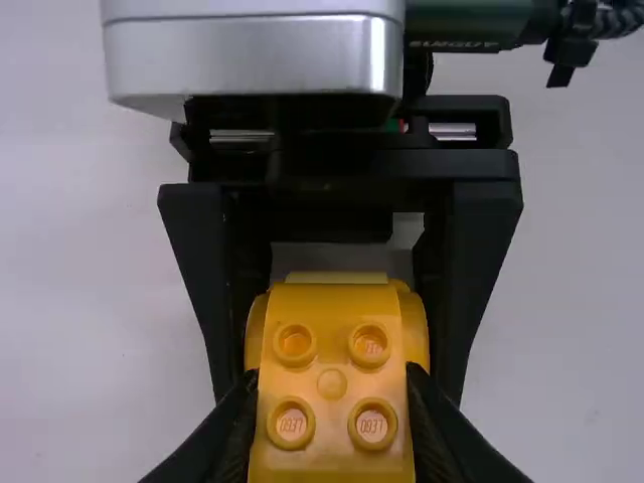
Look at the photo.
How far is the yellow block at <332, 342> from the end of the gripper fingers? 1.3 centimeters
